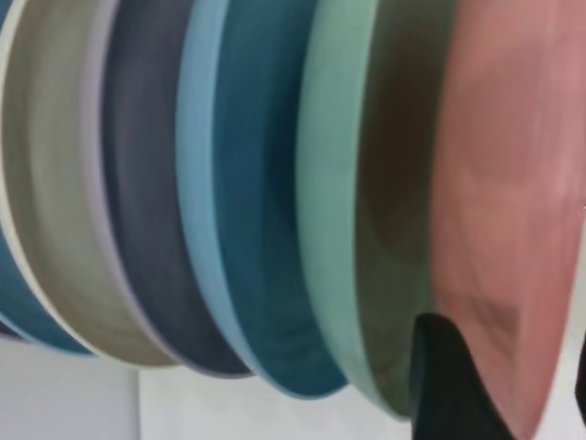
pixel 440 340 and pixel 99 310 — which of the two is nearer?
pixel 440 340

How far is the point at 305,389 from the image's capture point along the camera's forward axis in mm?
190

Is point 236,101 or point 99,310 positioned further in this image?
point 99,310

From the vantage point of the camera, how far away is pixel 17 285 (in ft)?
0.70

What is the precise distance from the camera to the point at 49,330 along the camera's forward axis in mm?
227

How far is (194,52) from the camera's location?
0.14 meters

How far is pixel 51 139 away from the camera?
198mm

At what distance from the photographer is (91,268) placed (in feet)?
0.69

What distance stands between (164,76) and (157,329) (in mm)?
77

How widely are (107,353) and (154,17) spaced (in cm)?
11.8

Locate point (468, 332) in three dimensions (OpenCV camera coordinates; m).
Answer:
(0.041, 0.027, 0.136)

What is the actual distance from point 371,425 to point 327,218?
285 mm

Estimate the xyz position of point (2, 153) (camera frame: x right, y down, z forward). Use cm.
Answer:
(-8.8, -2.0, 17.7)

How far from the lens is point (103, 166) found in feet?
0.52

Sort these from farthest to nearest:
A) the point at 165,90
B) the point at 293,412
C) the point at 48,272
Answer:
the point at 293,412 → the point at 48,272 → the point at 165,90

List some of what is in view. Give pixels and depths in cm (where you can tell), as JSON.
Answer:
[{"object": "pink plate", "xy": [507, 180]}, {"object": "green plate", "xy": [337, 180], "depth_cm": 12.8}]

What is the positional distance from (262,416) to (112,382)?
0.13m

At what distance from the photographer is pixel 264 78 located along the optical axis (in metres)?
0.15
